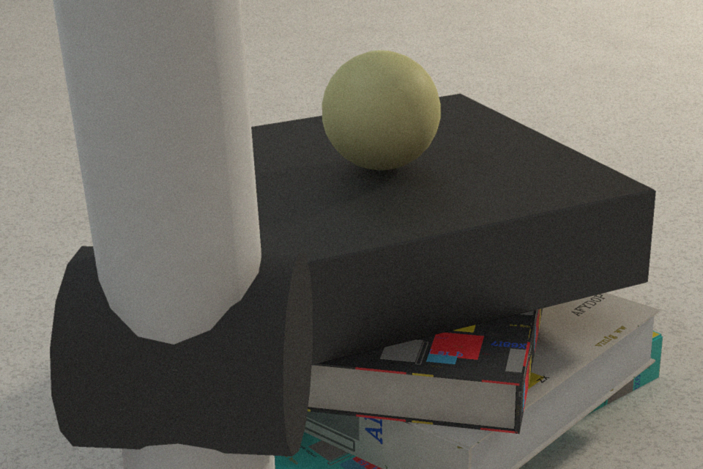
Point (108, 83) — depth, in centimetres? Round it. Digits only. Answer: 33
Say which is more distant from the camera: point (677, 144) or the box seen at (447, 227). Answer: point (677, 144)
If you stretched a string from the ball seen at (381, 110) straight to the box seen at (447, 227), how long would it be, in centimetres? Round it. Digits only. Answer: 7
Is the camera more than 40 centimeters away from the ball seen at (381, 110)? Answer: yes
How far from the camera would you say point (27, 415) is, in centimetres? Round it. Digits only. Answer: 63
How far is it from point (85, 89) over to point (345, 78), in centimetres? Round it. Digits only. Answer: 24
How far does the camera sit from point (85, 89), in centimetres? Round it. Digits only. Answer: 33
